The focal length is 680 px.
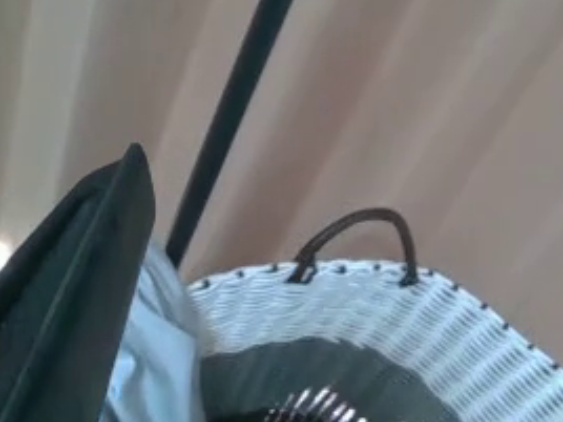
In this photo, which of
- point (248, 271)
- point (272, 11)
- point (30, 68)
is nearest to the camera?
point (272, 11)

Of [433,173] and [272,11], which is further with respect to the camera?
[433,173]

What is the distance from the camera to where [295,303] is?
27.09 inches

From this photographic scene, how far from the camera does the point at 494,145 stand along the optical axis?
0.790 meters

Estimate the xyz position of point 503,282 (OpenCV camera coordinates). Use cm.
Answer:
(31.5, 10.2, 93.8)

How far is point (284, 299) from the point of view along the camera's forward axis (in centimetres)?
67.3

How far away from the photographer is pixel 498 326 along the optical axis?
708 millimetres

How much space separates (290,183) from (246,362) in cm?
23.0

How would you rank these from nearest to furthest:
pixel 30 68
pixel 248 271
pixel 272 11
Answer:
pixel 272 11
pixel 248 271
pixel 30 68

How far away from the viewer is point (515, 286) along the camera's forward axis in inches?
37.10

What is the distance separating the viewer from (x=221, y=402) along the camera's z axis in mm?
794

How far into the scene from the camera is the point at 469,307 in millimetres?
717

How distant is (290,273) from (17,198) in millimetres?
463

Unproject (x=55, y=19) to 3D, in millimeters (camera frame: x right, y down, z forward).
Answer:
(-237, -203, 747)

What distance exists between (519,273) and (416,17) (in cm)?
42.2

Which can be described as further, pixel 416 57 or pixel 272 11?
pixel 416 57

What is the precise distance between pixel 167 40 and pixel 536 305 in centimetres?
62.2

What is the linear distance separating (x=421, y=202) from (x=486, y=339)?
20.2cm

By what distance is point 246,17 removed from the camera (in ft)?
2.344

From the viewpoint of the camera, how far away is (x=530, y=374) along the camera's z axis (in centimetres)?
71.1

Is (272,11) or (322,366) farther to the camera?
(322,366)

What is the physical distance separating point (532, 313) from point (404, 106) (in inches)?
15.90

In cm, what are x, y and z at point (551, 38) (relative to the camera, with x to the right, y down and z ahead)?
(28.5, -18.2, 68.9)
